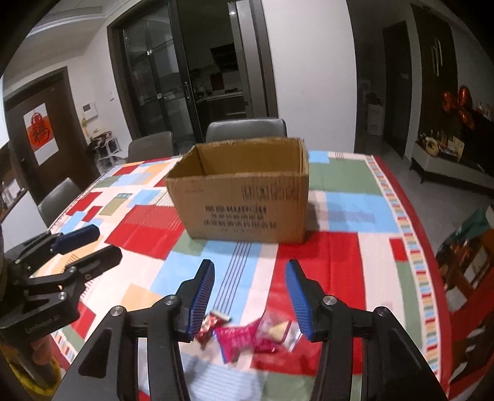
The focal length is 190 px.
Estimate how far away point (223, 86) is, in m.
3.269
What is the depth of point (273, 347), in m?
0.204
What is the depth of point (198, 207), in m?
0.320
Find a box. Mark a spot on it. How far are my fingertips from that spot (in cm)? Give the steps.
Where the fingertips would meet: pixel (251, 264), depth ~ 12.9 cm
Box: pixel (246, 190), depth ~ 27.7 cm
Forward = object depth - fingertip depth = 27.7 - 12.9 = 14.8 cm
Right of the fingertips ~ -0.6 cm
Down from the fingertips ~ -6.9 cm
Distance = sqrt(forward**2 + right**2 + down**2) = sqrt(14.8**2 + (-0.6)**2 + (-6.9)**2) = 16.3 cm
